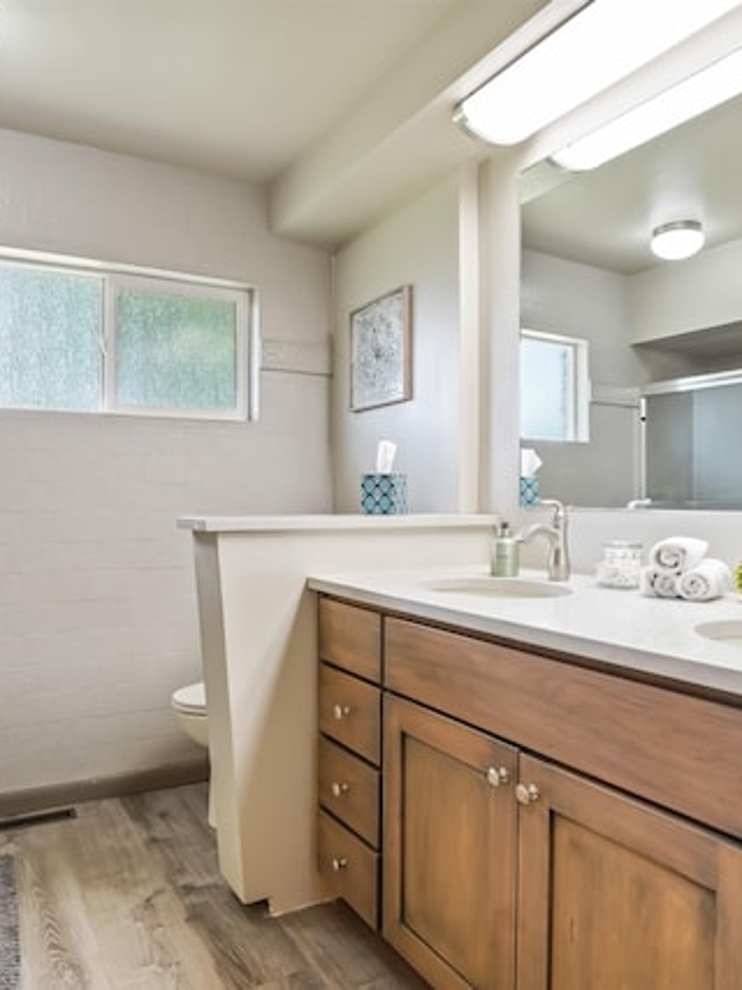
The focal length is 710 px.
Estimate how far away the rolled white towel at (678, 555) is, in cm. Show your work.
Edges: (648, 551), (706, 557)
Actual size ≈ 12.0 cm
Apparent size = √((706 − 648)² + (557 − 551)²) = 58 px
Depth = focal length × actual size ÷ apparent size = 710 × 12.0 ÷ 58 = 146.9 cm
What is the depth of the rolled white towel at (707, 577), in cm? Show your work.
Edges: (677, 580), (732, 580)
Actual size ≈ 11.0 cm
Apparent size = 732 − 677 = 55 px
Depth = focal length × actual size ÷ apparent size = 710 × 11.0 ÷ 55 = 142.0 cm
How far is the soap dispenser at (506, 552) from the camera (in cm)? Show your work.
Edges: (506, 521), (499, 578)
Actual size ≈ 14.9 cm
Apparent size = √((506 − 499)² + (578 − 521)²) = 57 px
Depth = focal length × actual size ÷ apparent size = 710 × 14.9 ÷ 57 = 185.6 cm
